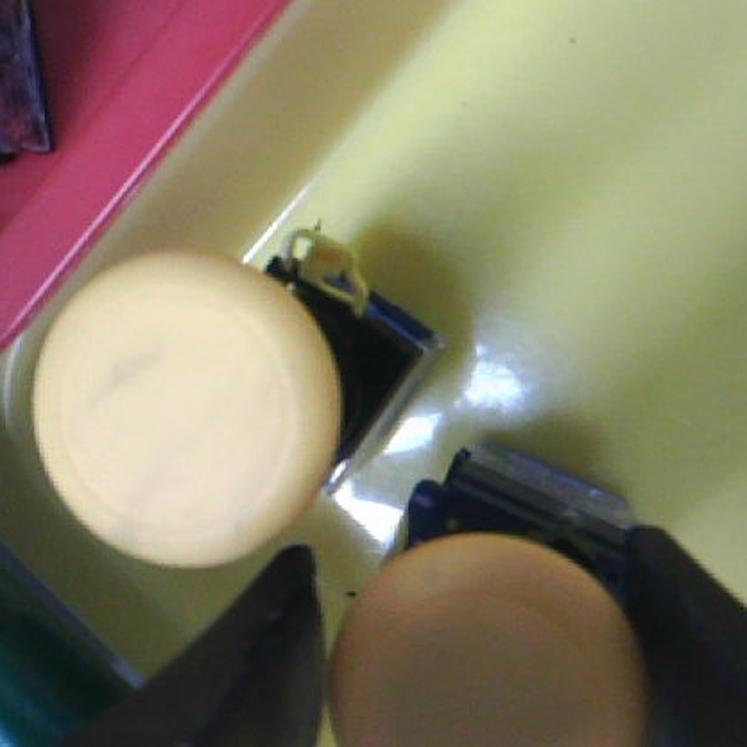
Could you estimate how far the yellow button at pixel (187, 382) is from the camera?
About 10.7 cm.
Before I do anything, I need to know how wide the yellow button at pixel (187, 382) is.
About 3.8 cm.
